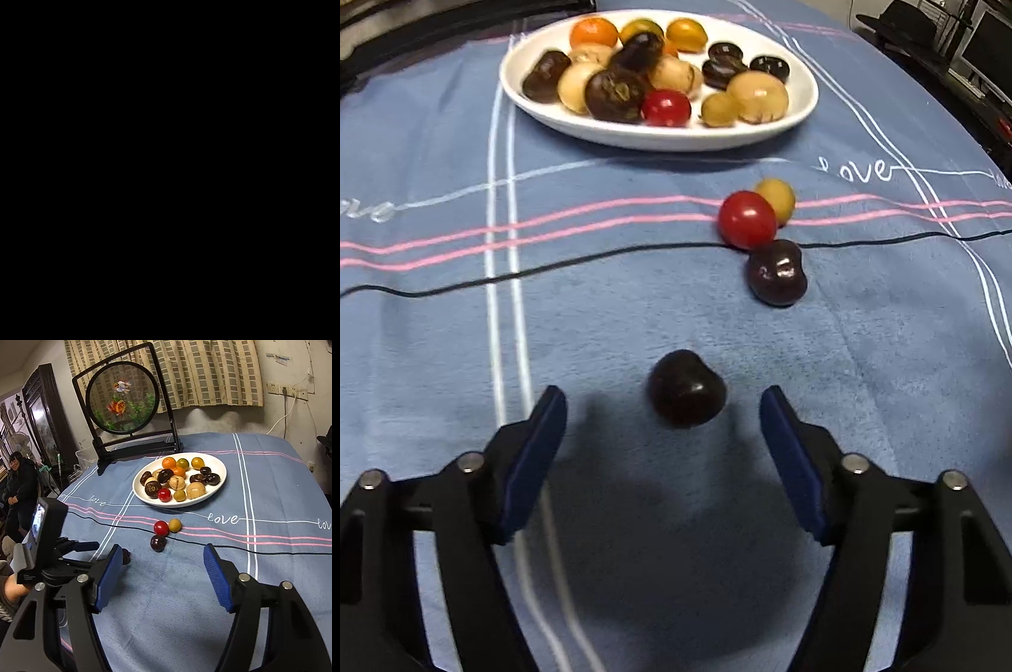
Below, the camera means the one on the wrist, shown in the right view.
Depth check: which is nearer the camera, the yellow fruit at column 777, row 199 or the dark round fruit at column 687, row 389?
The dark round fruit

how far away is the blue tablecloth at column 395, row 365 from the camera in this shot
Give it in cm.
14.0 cm

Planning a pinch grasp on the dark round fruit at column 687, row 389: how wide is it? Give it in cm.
3.1 cm

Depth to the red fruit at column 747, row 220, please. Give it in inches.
7.0 in

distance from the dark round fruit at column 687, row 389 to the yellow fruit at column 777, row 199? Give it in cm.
11.9 cm

